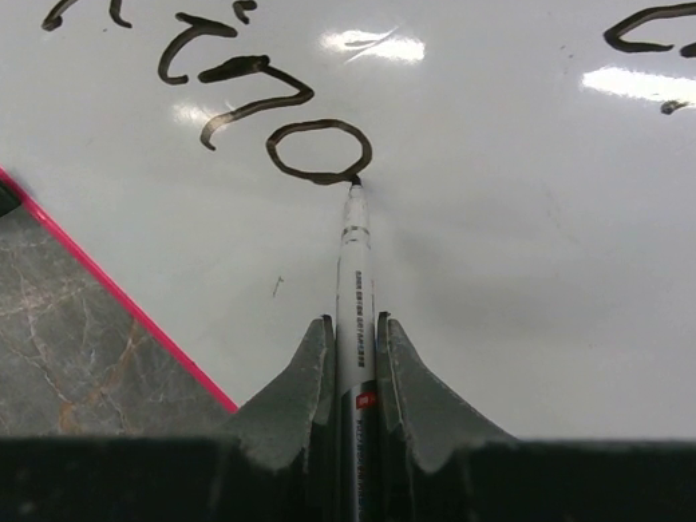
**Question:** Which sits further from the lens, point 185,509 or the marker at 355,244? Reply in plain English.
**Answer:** Between the marker at 355,244 and point 185,509, the more distant from the lens is the marker at 355,244.

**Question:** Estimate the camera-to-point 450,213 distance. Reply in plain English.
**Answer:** The range from the camera to point 450,213 is 19 centimetres.

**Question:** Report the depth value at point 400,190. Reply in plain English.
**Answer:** Point 400,190 appears at a camera distance of 19 centimetres.

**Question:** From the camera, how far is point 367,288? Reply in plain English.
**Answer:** In this image, the depth of point 367,288 is roughly 15 centimetres.

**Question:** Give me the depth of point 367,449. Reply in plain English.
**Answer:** Point 367,449 has a depth from the camera of 7 centimetres.

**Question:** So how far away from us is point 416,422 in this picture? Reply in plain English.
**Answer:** The range from the camera to point 416,422 is 8 centimetres.

